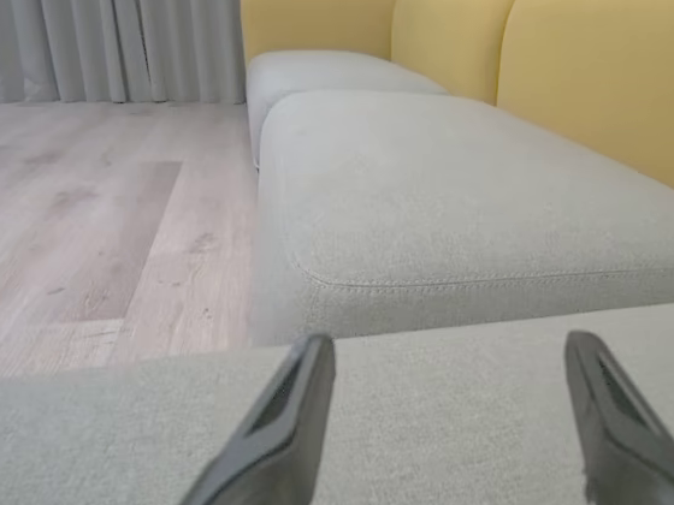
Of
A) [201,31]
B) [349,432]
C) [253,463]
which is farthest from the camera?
[201,31]

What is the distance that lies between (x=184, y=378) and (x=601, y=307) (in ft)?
1.249

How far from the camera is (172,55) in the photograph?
11.193 ft

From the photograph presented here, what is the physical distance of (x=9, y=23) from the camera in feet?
10.735

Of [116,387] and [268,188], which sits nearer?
[116,387]

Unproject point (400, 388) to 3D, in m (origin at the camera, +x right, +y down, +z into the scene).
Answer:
(0.031, 0.067, 0.285)

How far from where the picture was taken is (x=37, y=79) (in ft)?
11.061

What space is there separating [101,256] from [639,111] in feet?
3.851

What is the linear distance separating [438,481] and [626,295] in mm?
388

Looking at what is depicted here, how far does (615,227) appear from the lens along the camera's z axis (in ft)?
1.885

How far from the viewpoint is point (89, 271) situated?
1.366 m

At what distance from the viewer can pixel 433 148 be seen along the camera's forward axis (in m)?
0.844

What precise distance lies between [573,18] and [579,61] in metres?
0.103

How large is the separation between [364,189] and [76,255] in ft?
3.246

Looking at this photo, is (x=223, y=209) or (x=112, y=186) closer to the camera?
(x=223, y=209)

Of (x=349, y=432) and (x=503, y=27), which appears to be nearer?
(x=349, y=432)

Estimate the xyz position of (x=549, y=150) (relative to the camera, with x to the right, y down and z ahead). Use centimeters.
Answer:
(32.8, -16.0, 88.7)

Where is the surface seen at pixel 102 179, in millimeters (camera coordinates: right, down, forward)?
(-726, -224, 2034)

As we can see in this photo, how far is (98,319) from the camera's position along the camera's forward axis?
45.62 inches

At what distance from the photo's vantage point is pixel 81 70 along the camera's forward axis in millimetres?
3376

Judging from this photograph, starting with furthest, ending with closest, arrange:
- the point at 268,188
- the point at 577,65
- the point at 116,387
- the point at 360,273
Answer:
the point at 577,65 → the point at 268,188 → the point at 360,273 → the point at 116,387

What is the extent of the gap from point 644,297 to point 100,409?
465 millimetres

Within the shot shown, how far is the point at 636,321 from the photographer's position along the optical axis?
0.353 metres
